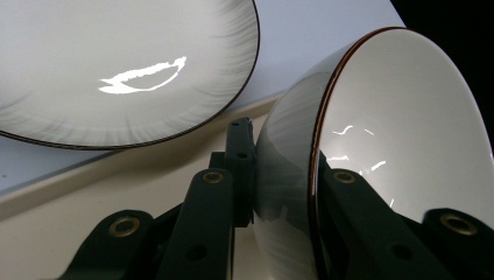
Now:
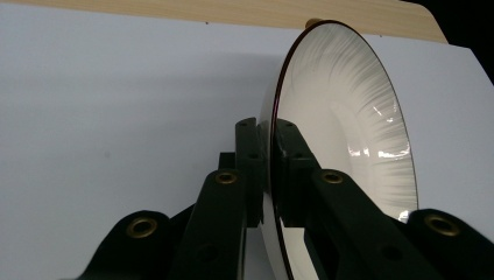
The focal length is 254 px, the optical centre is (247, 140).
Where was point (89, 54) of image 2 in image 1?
out of view
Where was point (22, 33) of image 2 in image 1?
out of view
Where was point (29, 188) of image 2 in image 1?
out of view
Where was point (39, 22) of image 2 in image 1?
out of view
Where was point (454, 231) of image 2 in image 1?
on the gripper
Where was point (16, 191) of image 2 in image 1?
out of view
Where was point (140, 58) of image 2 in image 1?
out of view
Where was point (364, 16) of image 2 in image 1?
out of view
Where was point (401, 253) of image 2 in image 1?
on the gripper
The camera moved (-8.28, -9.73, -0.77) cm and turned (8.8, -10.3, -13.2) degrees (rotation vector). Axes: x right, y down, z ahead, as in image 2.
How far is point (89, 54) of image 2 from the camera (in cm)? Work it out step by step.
Same point in image 1: out of view, so can't triangulate
Depth by eye ≈ 17.0 cm
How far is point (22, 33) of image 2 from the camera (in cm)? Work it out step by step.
Same point in image 1: out of view, so can't triangulate
Depth by eye ≈ 16.0 cm
